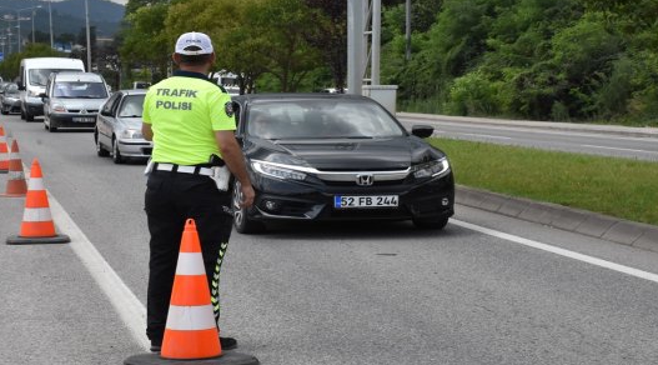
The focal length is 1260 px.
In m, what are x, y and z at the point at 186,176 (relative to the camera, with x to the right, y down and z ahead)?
(-0.75, -0.03, 6.59)

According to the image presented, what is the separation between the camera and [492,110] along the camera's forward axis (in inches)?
2103

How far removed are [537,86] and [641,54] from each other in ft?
14.9

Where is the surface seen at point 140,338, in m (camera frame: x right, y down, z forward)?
(-1.08, 0.89, 7.19)

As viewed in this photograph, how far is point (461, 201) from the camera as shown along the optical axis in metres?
15.0

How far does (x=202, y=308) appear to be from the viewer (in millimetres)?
6385

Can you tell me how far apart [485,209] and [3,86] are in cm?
5021

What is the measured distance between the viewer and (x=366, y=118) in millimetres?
13248

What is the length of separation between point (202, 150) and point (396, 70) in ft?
196

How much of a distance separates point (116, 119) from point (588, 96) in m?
28.0

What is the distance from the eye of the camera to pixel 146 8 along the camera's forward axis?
7809 centimetres

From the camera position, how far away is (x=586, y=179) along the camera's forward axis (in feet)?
53.3

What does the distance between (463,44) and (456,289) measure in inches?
2026

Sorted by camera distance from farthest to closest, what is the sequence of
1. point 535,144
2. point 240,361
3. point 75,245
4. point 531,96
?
point 531,96 → point 535,144 → point 75,245 → point 240,361

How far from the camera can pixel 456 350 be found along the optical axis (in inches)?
268

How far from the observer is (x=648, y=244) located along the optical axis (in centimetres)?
1088

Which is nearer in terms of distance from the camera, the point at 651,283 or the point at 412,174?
the point at 651,283

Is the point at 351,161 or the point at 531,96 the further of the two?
the point at 531,96

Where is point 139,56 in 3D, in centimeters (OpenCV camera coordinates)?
(-1198, -792, 7924)

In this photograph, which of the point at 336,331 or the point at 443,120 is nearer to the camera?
the point at 336,331

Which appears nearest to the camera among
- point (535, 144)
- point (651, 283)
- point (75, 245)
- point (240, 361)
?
point (240, 361)

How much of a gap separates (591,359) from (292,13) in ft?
118

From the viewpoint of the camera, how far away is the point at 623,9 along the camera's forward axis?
13279 mm
